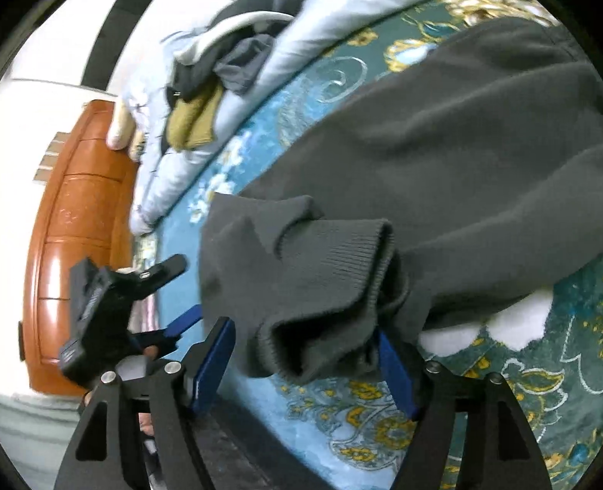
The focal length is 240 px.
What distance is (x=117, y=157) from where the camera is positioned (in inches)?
37.70

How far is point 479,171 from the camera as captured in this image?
0.334 ft

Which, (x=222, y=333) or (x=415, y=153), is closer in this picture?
(x=222, y=333)

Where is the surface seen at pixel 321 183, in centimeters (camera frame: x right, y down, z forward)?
(1.6, -4.9, 18.5)

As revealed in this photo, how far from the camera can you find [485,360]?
0.103 metres

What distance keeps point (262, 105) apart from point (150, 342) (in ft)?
1.240

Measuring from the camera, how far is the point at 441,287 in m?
0.098

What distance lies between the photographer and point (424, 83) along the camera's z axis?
0.115 metres

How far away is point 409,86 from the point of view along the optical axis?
0.123m

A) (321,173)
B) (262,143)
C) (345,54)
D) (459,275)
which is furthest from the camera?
(262,143)

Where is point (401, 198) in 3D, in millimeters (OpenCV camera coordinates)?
(64, -30, 140)

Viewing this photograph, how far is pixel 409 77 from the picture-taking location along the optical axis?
0.400 ft

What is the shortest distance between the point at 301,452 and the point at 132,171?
142.0 cm

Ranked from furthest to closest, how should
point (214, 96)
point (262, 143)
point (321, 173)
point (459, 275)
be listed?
1. point (214, 96)
2. point (262, 143)
3. point (321, 173)
4. point (459, 275)

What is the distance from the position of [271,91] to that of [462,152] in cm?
30.8

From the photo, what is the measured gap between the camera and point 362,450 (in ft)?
0.475

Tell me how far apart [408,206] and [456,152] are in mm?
48

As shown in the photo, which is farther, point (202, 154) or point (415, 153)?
point (202, 154)

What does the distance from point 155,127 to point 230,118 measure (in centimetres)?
50.9

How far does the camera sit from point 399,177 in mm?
141

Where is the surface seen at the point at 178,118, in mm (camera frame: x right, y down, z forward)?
(-247, -258, 377)

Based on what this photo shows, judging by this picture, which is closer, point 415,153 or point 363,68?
point 415,153

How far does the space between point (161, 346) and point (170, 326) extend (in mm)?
28
